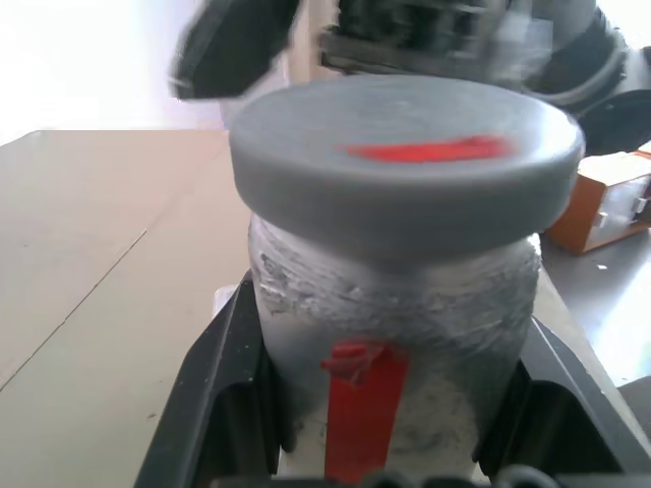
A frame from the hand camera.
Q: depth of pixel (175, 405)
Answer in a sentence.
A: Pixel (175, 405) has a depth from the camera of 5.7 cm.
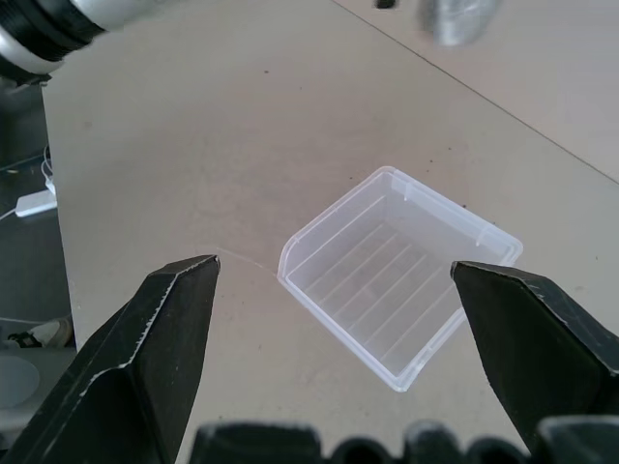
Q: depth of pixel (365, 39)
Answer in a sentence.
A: Pixel (365, 39) has a depth from the camera of 45.2 cm.
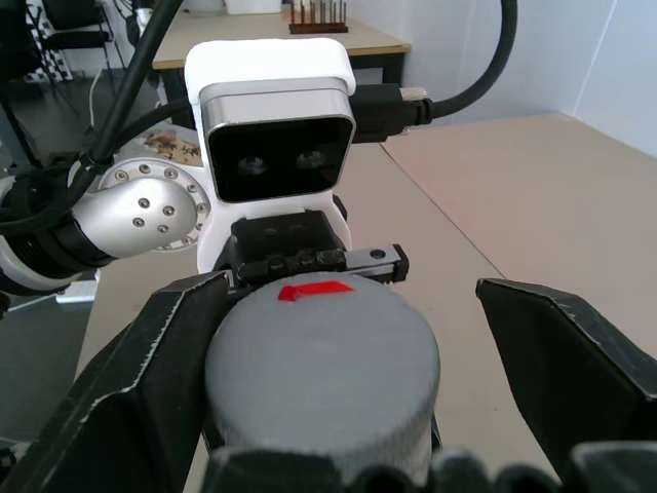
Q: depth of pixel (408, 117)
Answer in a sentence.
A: Pixel (408, 117) has a depth from the camera of 13.7 cm.
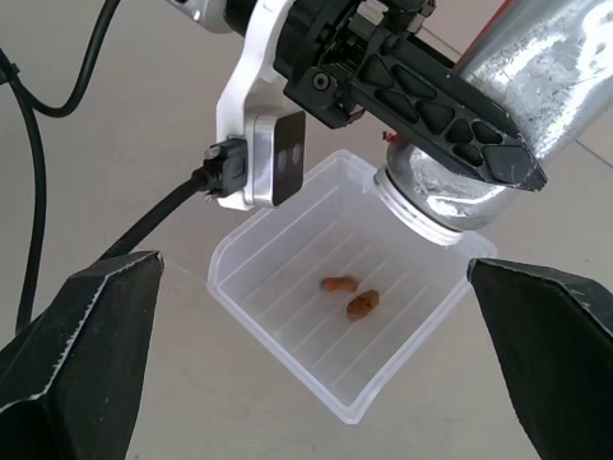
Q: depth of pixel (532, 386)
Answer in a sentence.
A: Pixel (532, 386) has a depth from the camera of 8.6 cm.
